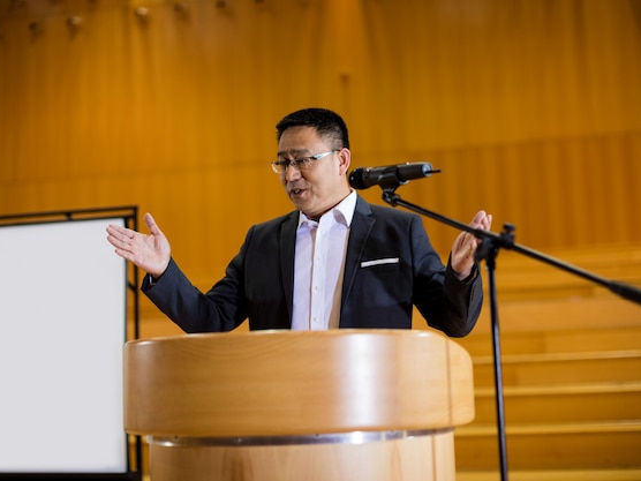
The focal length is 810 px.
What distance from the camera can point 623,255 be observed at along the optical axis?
497cm

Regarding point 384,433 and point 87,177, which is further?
point 87,177

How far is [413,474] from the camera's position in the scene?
45.6 inches

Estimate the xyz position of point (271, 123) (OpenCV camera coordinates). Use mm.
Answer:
(-351, -835, 5849)

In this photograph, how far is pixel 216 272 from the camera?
5.62 meters

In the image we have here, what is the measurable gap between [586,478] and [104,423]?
1.90 m

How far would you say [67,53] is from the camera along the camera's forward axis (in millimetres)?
6113

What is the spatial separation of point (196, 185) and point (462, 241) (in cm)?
457

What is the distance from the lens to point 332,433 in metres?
1.11

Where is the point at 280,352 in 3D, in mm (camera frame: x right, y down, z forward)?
(-54, 152, 1107)

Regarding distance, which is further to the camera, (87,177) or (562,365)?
(87,177)

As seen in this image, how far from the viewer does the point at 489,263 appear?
128cm

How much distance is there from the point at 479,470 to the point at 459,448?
12 cm

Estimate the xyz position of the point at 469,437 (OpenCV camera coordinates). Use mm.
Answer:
(650, 858, 3538)

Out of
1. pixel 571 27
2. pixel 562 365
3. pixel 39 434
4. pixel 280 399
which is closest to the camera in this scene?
pixel 280 399

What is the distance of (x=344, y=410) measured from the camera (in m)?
1.11

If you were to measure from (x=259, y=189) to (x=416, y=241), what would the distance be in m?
3.99

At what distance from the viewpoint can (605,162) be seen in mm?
5395

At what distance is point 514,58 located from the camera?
558cm

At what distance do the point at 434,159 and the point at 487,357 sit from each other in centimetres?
192

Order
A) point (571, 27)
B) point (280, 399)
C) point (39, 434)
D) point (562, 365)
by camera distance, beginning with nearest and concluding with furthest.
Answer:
point (280, 399), point (39, 434), point (562, 365), point (571, 27)

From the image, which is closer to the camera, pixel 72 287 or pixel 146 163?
pixel 72 287

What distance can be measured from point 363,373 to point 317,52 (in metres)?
5.00
